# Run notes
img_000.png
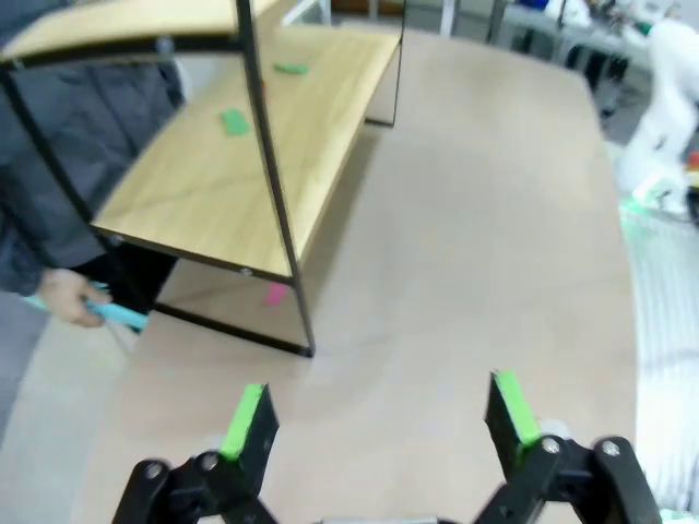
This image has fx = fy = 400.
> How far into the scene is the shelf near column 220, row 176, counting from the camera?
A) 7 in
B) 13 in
B
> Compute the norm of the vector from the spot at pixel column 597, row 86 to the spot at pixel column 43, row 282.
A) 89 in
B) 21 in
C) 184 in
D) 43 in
A
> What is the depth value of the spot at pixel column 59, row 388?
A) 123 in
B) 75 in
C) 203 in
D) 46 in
D
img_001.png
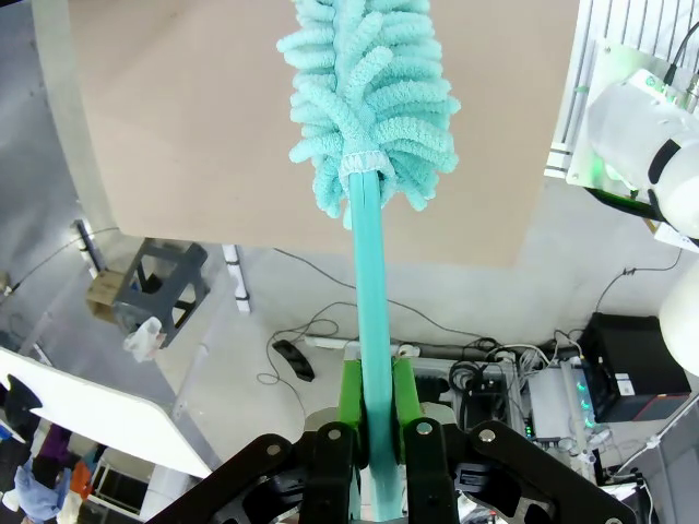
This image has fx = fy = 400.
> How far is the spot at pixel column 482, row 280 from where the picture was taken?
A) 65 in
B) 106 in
A
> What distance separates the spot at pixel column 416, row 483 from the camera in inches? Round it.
3 in.
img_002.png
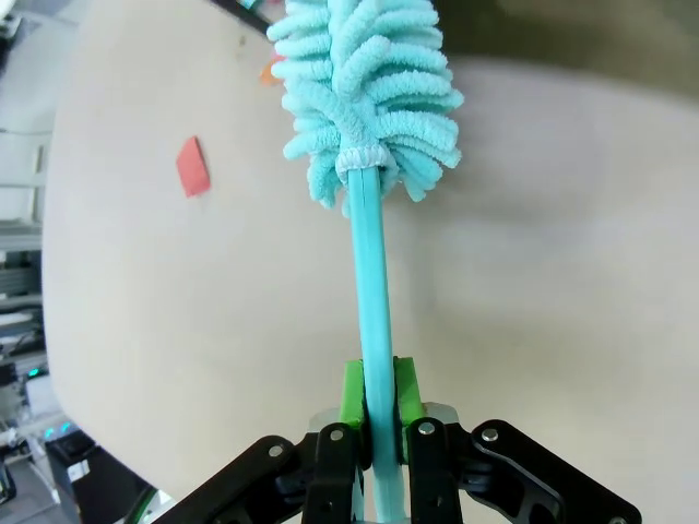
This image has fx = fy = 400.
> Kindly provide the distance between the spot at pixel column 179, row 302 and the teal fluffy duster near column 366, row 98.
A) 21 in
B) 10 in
B
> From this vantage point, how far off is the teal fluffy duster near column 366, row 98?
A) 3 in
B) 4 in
B
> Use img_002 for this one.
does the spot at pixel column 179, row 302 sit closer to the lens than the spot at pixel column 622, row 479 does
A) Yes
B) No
B
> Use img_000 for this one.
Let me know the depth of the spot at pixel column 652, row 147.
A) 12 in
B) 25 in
B
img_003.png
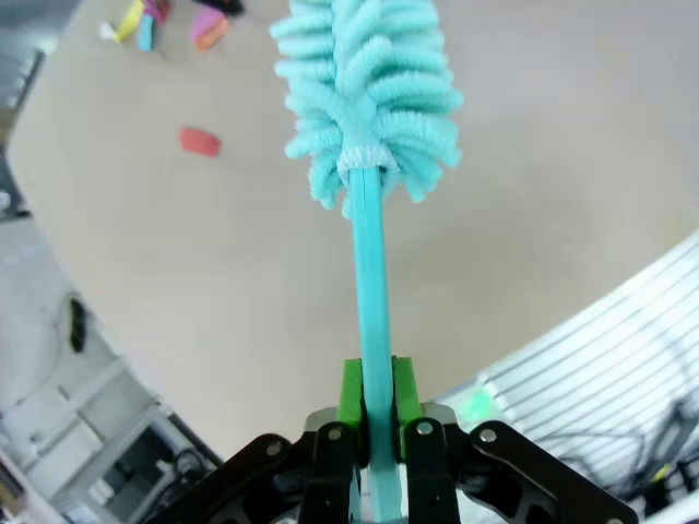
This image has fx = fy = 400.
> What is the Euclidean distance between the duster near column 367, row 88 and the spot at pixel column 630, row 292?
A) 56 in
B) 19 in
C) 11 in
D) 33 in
B
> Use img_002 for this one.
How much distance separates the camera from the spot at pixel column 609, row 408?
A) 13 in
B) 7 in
B
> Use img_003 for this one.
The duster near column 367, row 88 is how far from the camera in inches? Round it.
4 in.
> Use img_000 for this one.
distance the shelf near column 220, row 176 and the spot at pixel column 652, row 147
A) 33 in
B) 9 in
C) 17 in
A
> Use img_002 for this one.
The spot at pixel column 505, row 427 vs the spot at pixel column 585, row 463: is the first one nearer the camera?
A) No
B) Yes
B
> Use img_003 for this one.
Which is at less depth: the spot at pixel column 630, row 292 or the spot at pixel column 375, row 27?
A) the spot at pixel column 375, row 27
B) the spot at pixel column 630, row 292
A
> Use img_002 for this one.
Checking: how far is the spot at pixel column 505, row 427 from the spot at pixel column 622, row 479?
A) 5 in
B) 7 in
B
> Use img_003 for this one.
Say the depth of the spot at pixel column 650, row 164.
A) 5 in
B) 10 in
B
